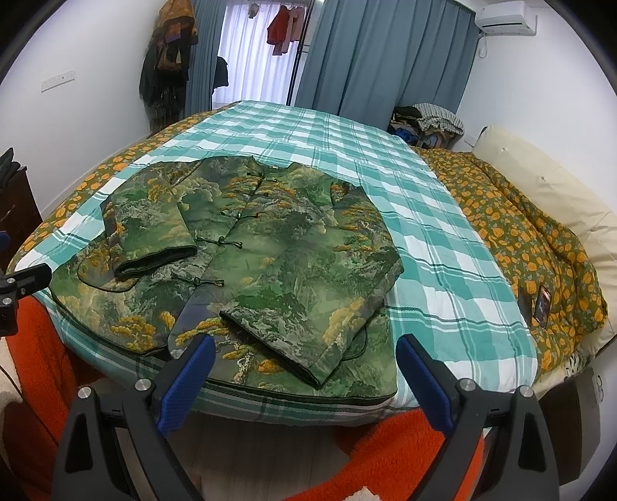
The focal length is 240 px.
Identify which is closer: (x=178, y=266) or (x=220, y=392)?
(x=220, y=392)

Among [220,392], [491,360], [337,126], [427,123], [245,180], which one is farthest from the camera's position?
[427,123]

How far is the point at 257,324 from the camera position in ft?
0.826

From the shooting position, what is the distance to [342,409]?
0.241m

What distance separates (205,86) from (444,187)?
7.713 ft

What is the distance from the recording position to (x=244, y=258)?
0.359m

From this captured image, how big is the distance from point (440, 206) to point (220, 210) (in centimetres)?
80.2

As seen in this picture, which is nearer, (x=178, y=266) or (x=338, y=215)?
(x=178, y=266)

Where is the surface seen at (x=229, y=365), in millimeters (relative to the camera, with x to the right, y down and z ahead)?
(-80, 108, 230)

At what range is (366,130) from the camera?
4.890 ft

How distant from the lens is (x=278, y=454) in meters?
0.570

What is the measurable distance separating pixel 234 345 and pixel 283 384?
0.228 ft

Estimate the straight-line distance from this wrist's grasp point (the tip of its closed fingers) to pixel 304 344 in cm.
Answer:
12.7

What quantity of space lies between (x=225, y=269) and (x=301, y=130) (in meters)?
1.100

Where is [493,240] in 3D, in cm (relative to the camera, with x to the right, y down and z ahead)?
(70.7, -9.2, 66.9)

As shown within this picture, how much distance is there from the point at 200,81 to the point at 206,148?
5.918ft

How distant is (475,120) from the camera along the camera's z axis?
159.8cm

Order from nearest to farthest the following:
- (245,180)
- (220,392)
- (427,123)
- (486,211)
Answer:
(220,392), (245,180), (486,211), (427,123)

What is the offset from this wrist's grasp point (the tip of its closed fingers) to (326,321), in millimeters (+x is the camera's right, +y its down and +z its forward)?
(26, 31, 142)

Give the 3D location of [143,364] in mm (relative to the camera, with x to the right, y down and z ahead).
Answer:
(-197, 122, 222)

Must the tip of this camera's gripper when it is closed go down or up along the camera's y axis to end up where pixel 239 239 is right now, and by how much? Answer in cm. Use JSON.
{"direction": "up", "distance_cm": 7.9}

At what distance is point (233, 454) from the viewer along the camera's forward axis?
0.536m

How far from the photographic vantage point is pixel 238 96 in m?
2.397

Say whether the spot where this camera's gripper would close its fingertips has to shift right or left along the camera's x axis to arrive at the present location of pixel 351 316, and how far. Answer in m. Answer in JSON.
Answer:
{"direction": "right", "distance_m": 0.057}

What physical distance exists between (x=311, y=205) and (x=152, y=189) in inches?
13.83

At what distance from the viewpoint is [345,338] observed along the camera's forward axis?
260 mm
